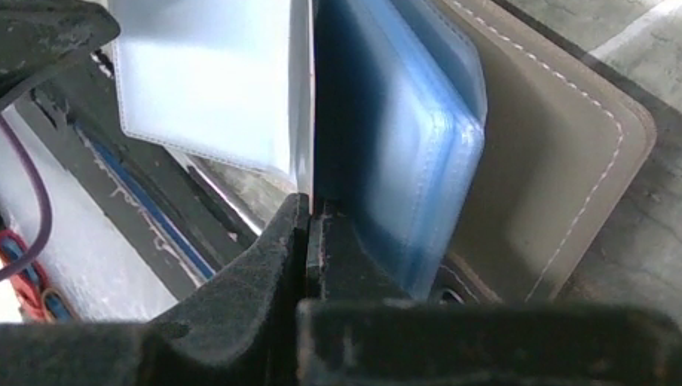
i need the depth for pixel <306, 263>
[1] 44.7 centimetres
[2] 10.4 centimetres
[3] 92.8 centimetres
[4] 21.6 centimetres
2
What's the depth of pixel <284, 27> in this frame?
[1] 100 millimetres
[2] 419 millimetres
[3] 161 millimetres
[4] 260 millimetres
3
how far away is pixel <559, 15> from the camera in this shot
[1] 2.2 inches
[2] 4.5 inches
2
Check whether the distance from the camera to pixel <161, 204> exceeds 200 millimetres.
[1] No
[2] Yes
2
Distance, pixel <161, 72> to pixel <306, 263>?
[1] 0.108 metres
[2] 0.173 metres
1
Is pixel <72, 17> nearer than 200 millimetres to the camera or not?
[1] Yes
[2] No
1
